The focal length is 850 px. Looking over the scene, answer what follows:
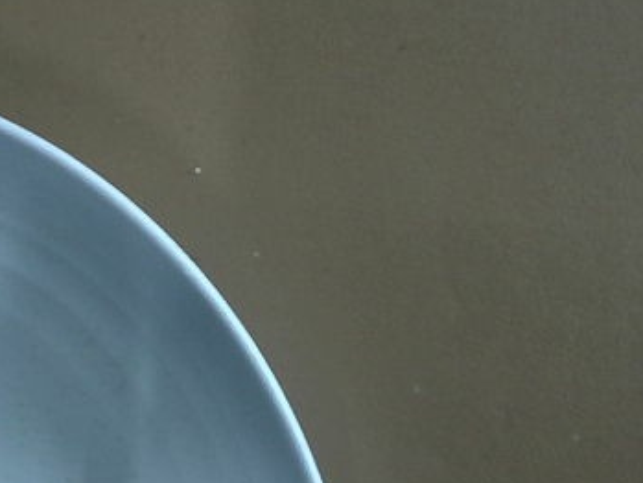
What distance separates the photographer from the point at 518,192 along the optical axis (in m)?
0.182

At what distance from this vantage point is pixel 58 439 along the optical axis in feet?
0.587

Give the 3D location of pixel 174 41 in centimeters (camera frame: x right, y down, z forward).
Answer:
(-3.2, -4.4, 18.3)

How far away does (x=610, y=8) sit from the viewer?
7.13 inches

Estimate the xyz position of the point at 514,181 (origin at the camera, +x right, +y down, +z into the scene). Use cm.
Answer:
(4.0, -1.3, 18.2)

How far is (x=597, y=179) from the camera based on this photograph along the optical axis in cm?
18.2

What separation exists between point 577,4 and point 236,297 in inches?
3.72

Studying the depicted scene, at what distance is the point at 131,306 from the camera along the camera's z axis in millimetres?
171

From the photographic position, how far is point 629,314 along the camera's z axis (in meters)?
0.183

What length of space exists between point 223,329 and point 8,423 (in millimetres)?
54

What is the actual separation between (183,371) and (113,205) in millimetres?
36

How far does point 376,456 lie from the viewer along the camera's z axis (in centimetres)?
18.4

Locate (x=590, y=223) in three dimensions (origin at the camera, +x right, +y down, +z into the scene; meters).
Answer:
(0.055, -0.004, 0.182)

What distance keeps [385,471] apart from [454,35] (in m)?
0.093

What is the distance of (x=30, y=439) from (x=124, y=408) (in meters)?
0.022

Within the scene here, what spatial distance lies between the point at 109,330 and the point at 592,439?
101 millimetres

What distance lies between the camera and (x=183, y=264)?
0.540ft

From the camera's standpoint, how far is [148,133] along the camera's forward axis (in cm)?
18.3
